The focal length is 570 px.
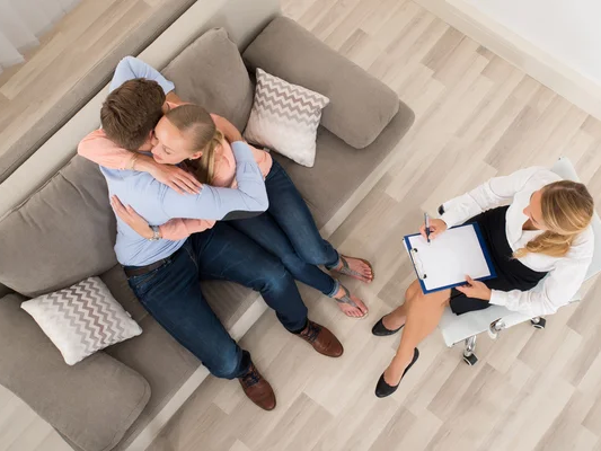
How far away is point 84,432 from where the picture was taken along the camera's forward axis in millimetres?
1893

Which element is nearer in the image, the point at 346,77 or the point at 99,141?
the point at 99,141

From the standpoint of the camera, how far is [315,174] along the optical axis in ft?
7.55

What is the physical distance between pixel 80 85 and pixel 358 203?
1.28 metres

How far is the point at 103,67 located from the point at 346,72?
3.04ft

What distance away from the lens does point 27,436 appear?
2399mm

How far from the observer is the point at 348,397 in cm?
245

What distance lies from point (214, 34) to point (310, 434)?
5.46 feet

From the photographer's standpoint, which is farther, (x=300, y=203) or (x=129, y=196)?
(x=300, y=203)

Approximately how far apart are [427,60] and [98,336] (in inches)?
83.3

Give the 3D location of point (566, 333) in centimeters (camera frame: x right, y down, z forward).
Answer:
(118, 48, 252)

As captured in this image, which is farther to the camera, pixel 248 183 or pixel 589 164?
pixel 589 164

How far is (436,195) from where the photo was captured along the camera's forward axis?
2750 mm

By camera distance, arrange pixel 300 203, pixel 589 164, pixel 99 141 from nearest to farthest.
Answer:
pixel 99 141 → pixel 300 203 → pixel 589 164

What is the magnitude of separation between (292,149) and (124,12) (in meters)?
1.57

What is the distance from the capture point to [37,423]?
2.41 meters

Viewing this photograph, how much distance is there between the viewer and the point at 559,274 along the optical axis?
1.80 m

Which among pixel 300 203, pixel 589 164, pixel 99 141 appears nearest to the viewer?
pixel 99 141

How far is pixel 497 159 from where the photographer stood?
9.17 ft

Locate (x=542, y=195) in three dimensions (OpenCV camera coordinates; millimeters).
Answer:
(720, -89, 1686)

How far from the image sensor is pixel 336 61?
2.29 metres

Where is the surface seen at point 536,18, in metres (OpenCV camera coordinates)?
(1.14, -1.00, 2.75)

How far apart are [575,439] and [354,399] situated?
0.94 metres
